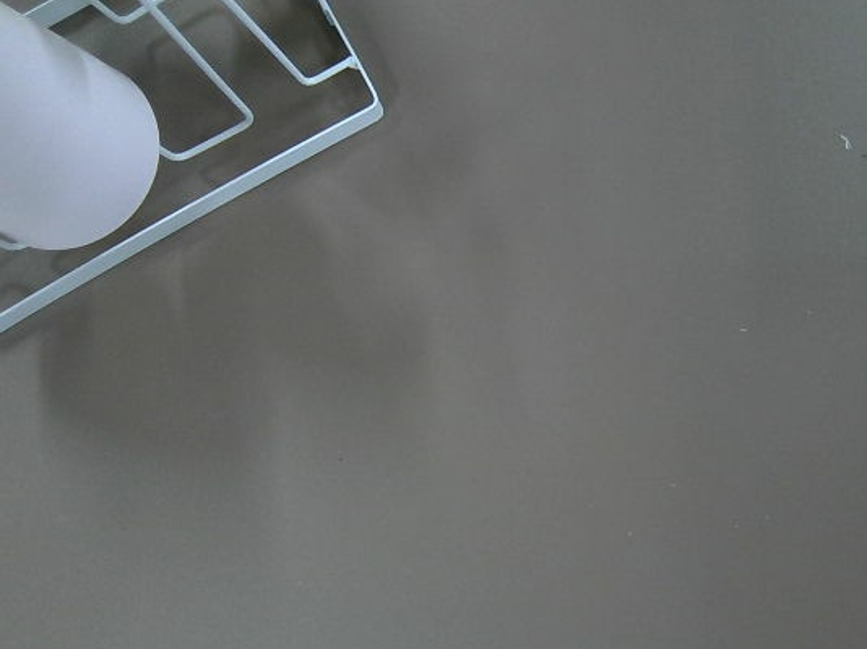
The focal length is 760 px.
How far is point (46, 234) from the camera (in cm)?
27.1
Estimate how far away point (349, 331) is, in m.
0.36
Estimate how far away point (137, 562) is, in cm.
35.6
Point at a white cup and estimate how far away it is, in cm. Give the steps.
Pixel: (77, 122)
Opposite edges: (79, 47), (79, 245)
Size in pixels = 245 - 47 = 198 px
Actual size: about 6.9 cm
Depth = focal length * actual size / size in pixels = 760 * 6.9 / 198 = 26.5 cm
